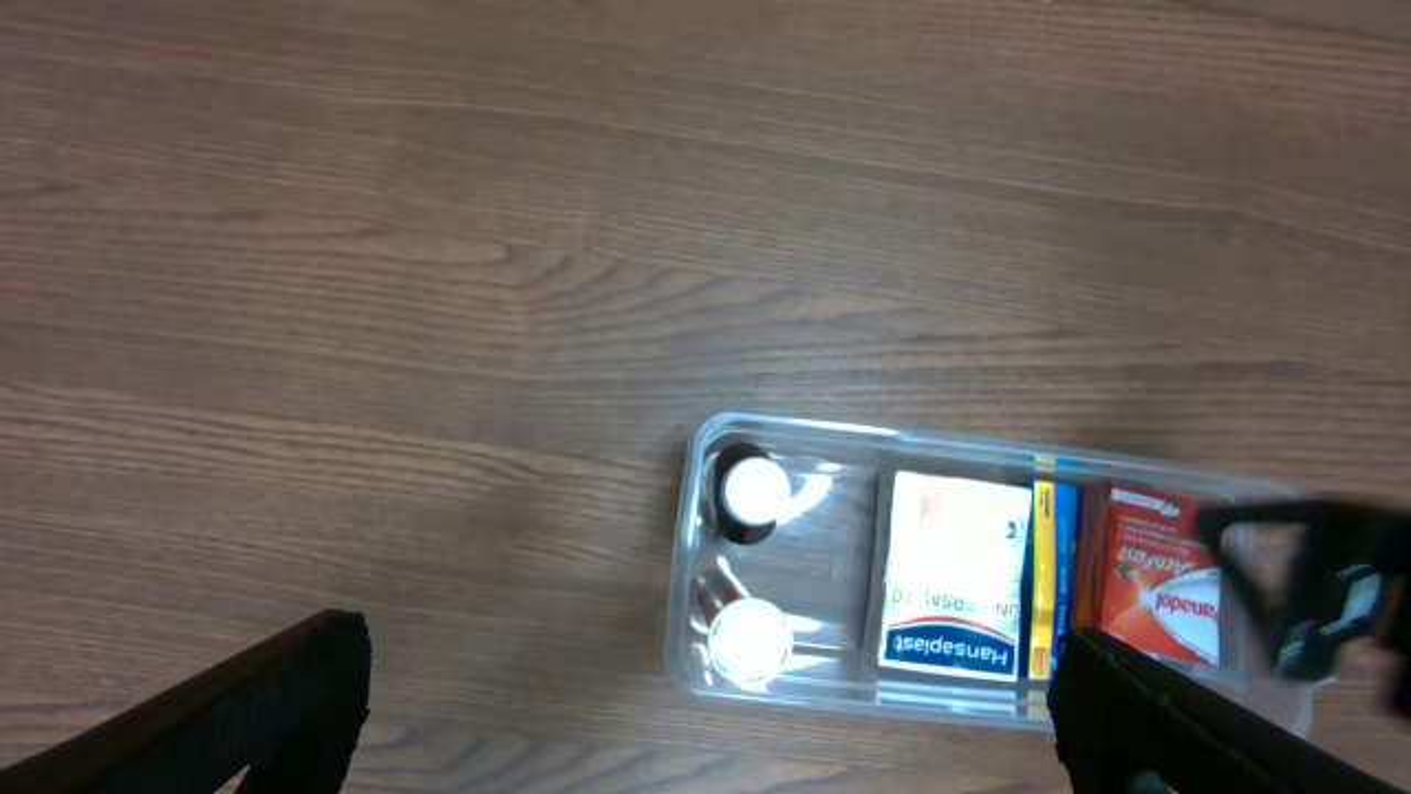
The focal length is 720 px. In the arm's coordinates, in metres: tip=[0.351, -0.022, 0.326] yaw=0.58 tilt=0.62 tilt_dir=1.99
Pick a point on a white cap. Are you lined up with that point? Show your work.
White cap: pixel (757, 488)
Where the gripper would land if it went straight down: (639, 543)
Error right in the image ≈ 0.048 m
Error up in the image ≈ 0.030 m
Image right, in the arm's axes = (cos(yaw), sin(yaw)) = (cos(0.58), sin(0.58)) = (0.836, 0.548)
Image up, in the arm's axes = (-sin(yaw), cos(yaw)) = (-0.548, 0.836)
Move = error right · image right + error up · image up = 0.048 · (0.836, 0.548) + 0.030 · (-0.548, 0.836) = (0.024, 0.051) m
New position = tip + move = (0.351, -0.022) + (0.024, 0.051) = (0.375, 0.029) m
Length of the move = √(0.024² + 0.051²) = 0.056 m
Lined up (within 0.02 m)? 0.056 ≥ 0.02, so no
